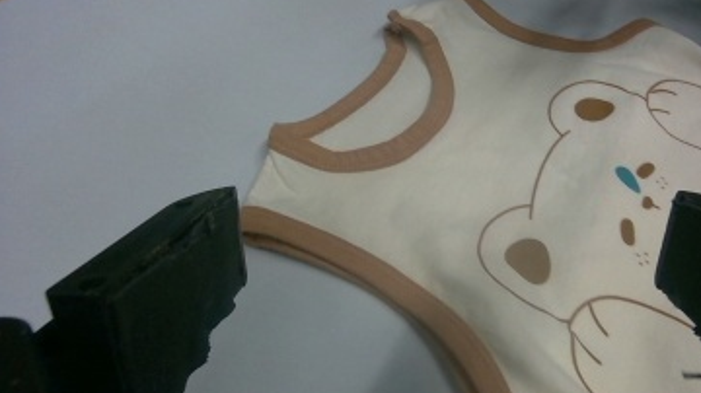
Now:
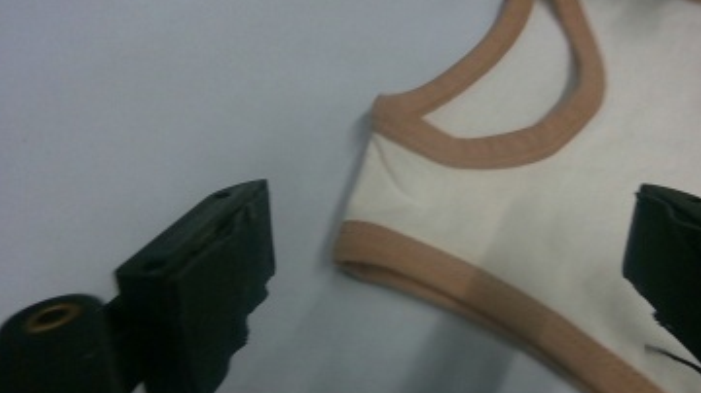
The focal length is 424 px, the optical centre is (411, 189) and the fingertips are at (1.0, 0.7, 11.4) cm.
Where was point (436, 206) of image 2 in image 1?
[312, 197]
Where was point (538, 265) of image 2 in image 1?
[382, 234]
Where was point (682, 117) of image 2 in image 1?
[509, 130]
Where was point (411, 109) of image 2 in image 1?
[301, 133]
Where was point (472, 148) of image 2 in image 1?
[343, 158]
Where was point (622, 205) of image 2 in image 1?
[451, 193]
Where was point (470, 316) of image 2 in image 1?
[328, 268]
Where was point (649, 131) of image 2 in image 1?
[481, 141]
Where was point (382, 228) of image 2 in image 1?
[271, 211]
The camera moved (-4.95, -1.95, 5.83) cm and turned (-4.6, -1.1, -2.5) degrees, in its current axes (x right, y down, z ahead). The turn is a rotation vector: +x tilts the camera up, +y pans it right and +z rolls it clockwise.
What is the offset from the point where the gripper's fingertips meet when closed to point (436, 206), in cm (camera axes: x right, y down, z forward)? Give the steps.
Match in image 1: (312, 197)
Lens distortion: small
Without the rotation = (312, 197) rotated by (4.6, 1.1, 2.5) degrees = (321, 159)
Parallax in x = 321 − 436 = -115 px
Pixels from centre = 321 − 411 = -90 px
Depth = (focal length × move right − pixels from centre × move ahead) ÷ parallax = (424 × (-4.95) − (-90) × 5.83) ÷ (-115) = (-2098.8 − (-524.7)) ÷ (-115) = -1574.1 ÷ (-115) = 13.7 cm
Right of the camera = (x − centre x) × depth ÷ focal length = (436 − 411) × 13.7 ÷ 424 = 0.8 cm
Down from the camera = (y − centre y) × depth ÷ focal length = (206 − 189) × 13.7 ÷ 424 = 0.5 cm
Offset = (right, down, depth) − fingertips = (0.8, 0.5, 13.7) − (1.0, 0.7, 11.4) = (-0.2, -0.2, 2.3) cm
Between the fingers? no
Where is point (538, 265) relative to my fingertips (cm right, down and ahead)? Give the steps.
Match in image 1: (382, 234)
Lens distortion: small
Without the rotation = (382, 234) rotated by (4.6, 1.1, 2.5) degrees = (389, 199)
Parallax in x = 389 − 538 = -149 px
Pixels from centre = 389 − 411 = -22 px
Depth = (focal length × move right − pixels from centre × move ahead) ÷ parallax = (424 × (-4.95) − (-22) × 5.83) ÷ (-149) = (-2098.8 − (-128.26)) ÷ (-149) = -1970.54 ÷ (-149) = 13.2 cm
Right of the camera = (x − centre x) × depth ÷ focal length = (538 − 411) × 13.2 ÷ 424 = 4.0 cm
Down from the camera = (y − centre y) × depth ÷ focal length = (265 − 189) × 13.2 ÷ 424 = 2.4 cm
Offset = (right, down, depth) − fingertips = (4.0, 2.4, 13.2) − (1.0, 0.7, 11.4) = (3.0, 1.7, 1.8) cm
Between the fingers? no
